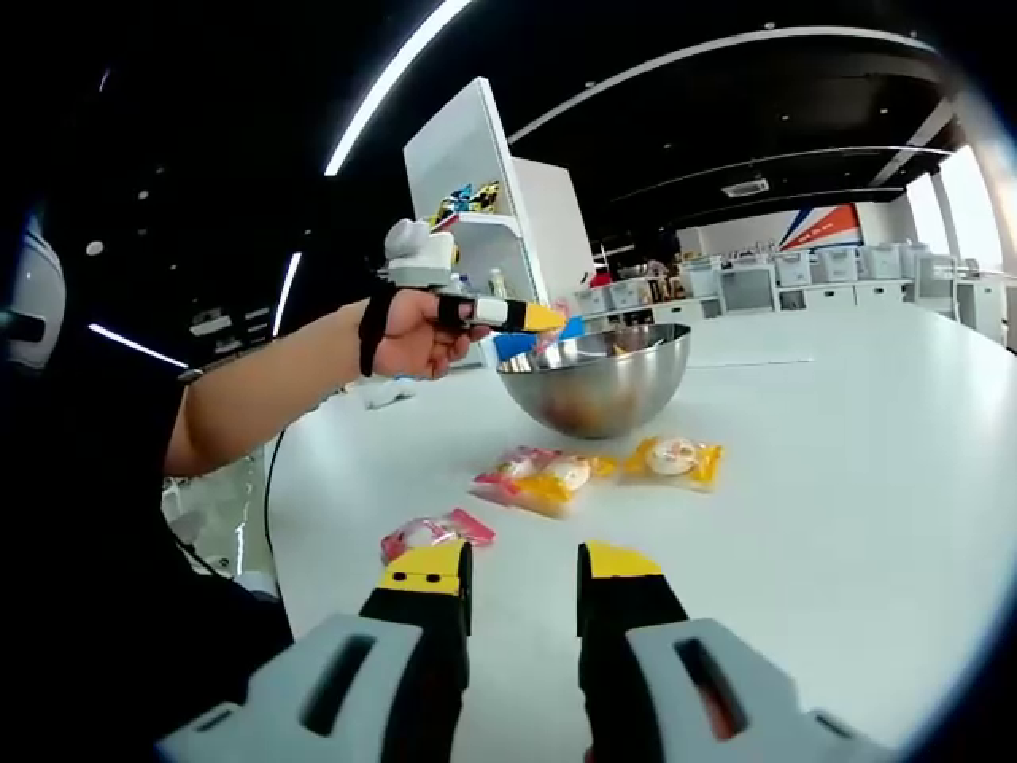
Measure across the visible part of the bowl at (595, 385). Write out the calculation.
Real size ≈ 15.0 cm
Edges: (516, 401), (683, 370)
Apparent size = √((683 - 516)² + (401 - 370)²) = 170 px
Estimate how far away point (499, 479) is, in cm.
26.1
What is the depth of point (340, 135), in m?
1.71
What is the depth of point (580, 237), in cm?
344.1
